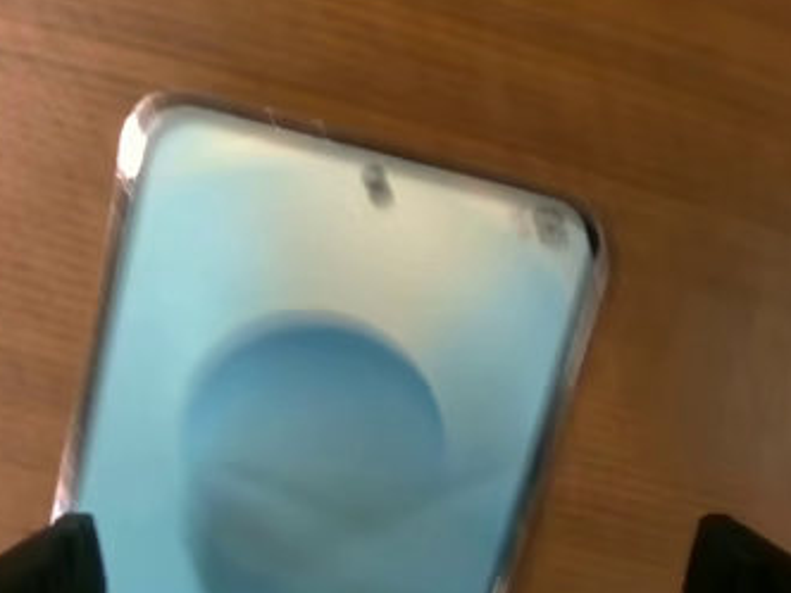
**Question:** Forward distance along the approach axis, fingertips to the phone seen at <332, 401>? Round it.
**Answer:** 3 centimetres

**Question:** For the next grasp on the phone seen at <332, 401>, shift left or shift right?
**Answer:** left

